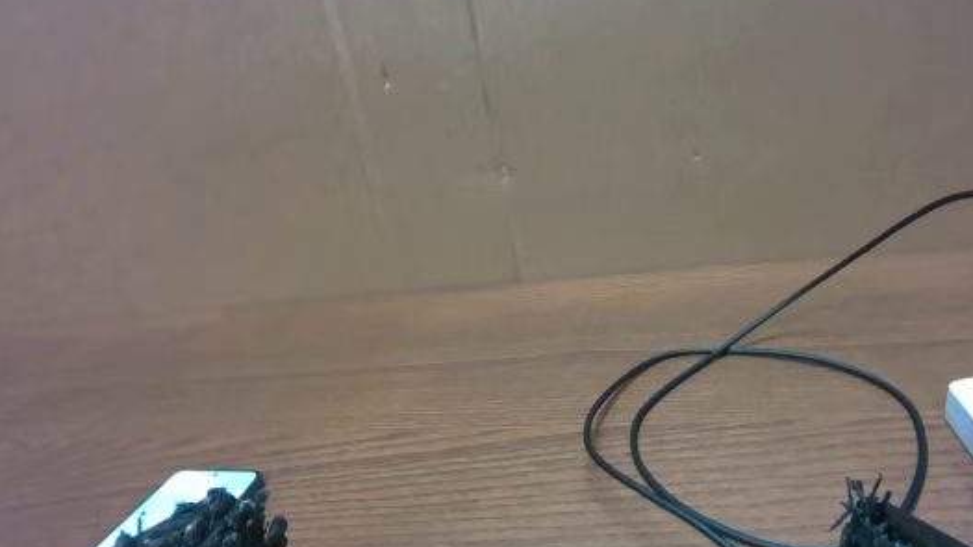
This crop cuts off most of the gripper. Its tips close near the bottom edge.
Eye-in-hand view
[request] What's the range from the camera to the phone at (184, 488)? I need it in meters.
[reply] 0.407 m.
[request] left or right for the phone at (184, 488)
[reply] Left.
